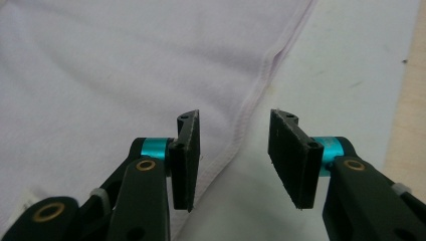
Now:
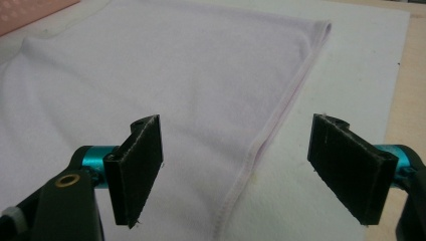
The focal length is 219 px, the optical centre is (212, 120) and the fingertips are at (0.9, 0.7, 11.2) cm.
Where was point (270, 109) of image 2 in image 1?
[283, 24]
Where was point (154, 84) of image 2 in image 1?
[155, 14]
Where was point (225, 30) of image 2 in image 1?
out of view
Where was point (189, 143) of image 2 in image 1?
[199, 61]
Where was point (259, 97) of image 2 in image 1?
[270, 15]
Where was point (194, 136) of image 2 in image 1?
[204, 54]
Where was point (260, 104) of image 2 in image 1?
[272, 21]
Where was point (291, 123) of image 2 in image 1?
[307, 35]
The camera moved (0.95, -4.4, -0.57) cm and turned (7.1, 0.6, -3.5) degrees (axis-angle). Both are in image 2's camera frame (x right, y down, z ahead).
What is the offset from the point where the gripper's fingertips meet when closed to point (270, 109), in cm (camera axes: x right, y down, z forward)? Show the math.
In image 1: (283, 24)
Lens distortion: small
Without the rotation = (283, 24) rotated by (-7.1, -0.6, 3.5) degrees = (282, 59)
Parallax in y = 59 - 109 = -50 px
Pixels from centre = 59 - 120 = -61 px
Depth = (focal length * move down - pixels from centre * move ahead) / parallax = (219 * (-4.4) - (-61) * (-0.57)) / (-50) = (-963.6 - 34.77) / (-50) = -998.37 / (-50) = 20.0 cm
Right of the camera = (x - centre x) * depth / focal length = (270 - 212) * 20.0 / 219 = 5.3 cm
Down from the camera = (y - centre y) * depth / focal length = (109 - 120) * 20.0 / 219 = -1.0 cm
From the fingertips = (right, down, depth) - fingertips = (5.3, -1.0, 20.0) - (0.9, 0.7, 11.2) = (4.4, -1.7, 8.8) cm
Between the fingers? no
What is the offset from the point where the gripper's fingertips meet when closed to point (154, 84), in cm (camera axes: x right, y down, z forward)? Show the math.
In image 1: (155, 14)
Lens distortion: small
Without the rotation = (155, 14) rotated by (-7.1, -0.6, 3.5) degrees = (161, 42)
Parallax in y = 42 - 84 = -42 px
Pixels from centre = 42 - 120 = -78 px
Depth = (focal length * move down - pixels from centre * move ahead) / parallax = (219 * (-4.4) - (-78) * (-0.57)) / (-42) = (-963.6 - 44.46) / (-42) = -1008.06 / (-42) = 24.0 cm
Right of the camera = (x - centre x) * depth / focal length = (154 - 212) * 24.0 / 219 = -6.4 cm
Down from the camera = (y - centre y) * depth / focal length = (84 - 120) * 24.0 / 219 = -3.9 cm
From the fingertips = (right, down, depth) - fingertips = (-6.4, -3.9, 24.0) - (0.9, 0.7, 11.2) = (-7.3, -4.6, 12.8) cm
Between the fingers? no
